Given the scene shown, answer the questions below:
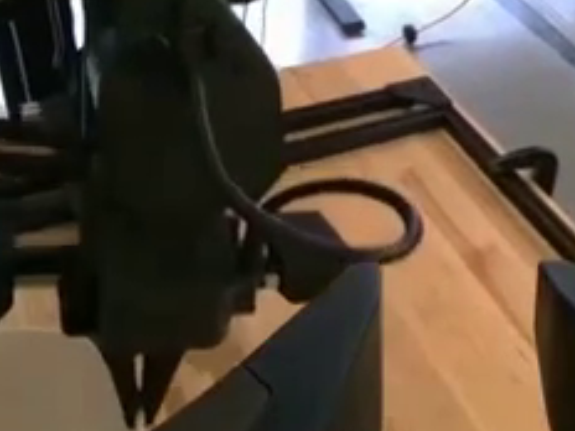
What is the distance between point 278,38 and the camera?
9.529 feet

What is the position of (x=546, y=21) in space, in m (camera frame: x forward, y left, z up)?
(3.030, -1.024, 0.766)

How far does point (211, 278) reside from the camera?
0.355 m

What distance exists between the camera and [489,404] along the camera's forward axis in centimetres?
67.7

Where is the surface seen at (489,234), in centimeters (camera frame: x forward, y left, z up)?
(83.1, -21.4, -1.9)

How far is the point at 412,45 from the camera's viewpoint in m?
2.862

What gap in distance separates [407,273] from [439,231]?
0.232ft

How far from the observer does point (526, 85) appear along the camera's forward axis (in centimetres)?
268.5

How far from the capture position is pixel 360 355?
0.081m

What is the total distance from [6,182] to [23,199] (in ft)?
0.121

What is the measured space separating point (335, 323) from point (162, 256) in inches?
10.31

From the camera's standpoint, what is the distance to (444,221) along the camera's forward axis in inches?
33.21

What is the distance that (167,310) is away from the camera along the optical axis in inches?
14.01

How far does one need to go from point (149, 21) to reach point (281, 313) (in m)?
0.478

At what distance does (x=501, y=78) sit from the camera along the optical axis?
2724mm

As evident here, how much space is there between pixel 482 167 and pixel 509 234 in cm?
10.8

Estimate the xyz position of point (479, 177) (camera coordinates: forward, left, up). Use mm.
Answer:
(896, -220, 44)
